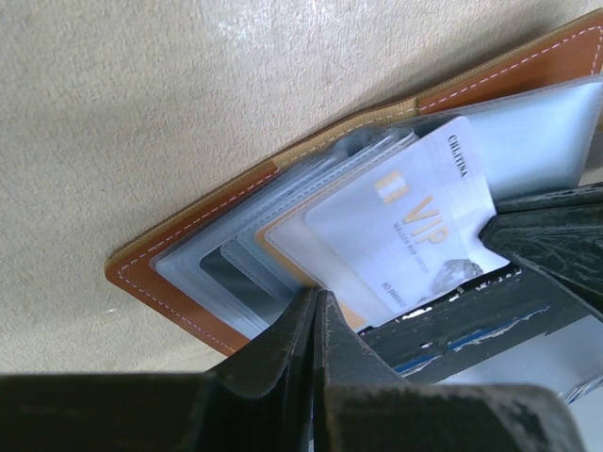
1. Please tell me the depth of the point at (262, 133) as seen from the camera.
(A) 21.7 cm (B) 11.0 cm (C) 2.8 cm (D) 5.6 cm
B
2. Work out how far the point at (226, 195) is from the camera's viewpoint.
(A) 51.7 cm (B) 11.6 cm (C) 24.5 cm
B
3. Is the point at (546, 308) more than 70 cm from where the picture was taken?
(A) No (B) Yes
A
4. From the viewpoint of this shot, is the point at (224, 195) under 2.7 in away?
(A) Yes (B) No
B
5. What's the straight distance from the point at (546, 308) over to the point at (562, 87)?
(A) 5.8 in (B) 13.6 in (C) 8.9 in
C
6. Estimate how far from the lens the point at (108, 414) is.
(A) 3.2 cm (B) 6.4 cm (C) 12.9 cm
A
